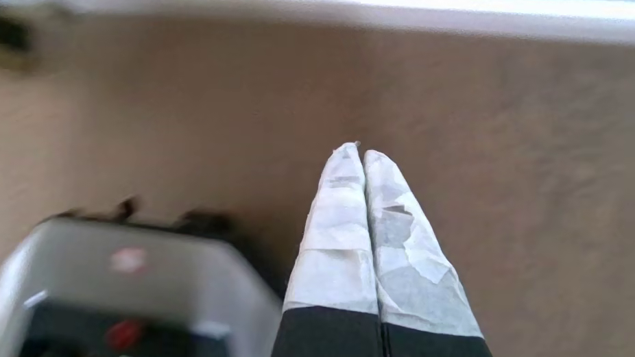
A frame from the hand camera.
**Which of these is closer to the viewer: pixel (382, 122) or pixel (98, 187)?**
pixel (382, 122)

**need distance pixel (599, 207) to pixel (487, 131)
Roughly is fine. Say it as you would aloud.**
one hundred eighty-six millimetres

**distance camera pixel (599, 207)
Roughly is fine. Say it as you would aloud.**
six hundred ten millimetres

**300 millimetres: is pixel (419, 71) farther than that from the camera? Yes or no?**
yes

